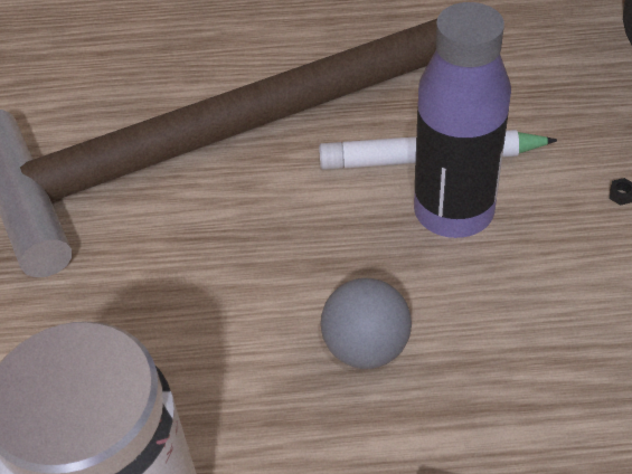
So how far away from us is the nut at 623,187 in this picture (centimetres)? Answer in JSON. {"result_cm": 54.3}
Check which of the hammer at 164,139 and the jar at 95,455 is farther from the camera. Answer in JSON. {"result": "hammer"}
From the camera's point of view, is point 162,224 or point 57,339 farther away? Answer in JSON. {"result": "point 162,224"}
As seen in the photo, which lies farther from the camera: point 106,330 or point 196,242? Answer in JSON. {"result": "point 196,242"}
Report the depth value at point 484,17. Give it in centimetres. Answer in JSON. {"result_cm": 45.1}
Estimate the real-world distance between the nut at 623,187 and point 57,339. Give it in centimetres. Answer in JSON. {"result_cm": 32.4}
Can you tell how far point 192,444 is from the camera (centimetres)? Answer in JSON. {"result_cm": 45.8}
is point 395,265 closer than 30 cm to the camera
Answer in JSON. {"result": false}
